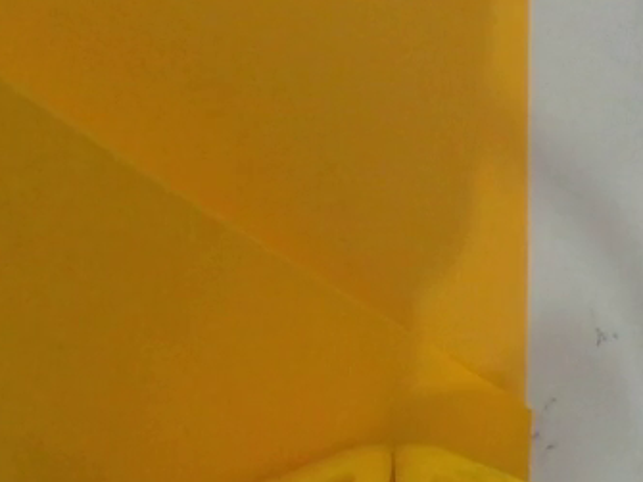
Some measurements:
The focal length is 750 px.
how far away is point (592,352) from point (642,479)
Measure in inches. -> 1.5 in
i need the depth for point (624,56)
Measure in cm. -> 10.3 cm
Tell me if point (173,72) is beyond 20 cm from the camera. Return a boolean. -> false
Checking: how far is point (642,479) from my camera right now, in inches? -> 5.4 in
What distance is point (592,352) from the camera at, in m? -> 0.116 m
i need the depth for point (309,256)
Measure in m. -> 0.077 m
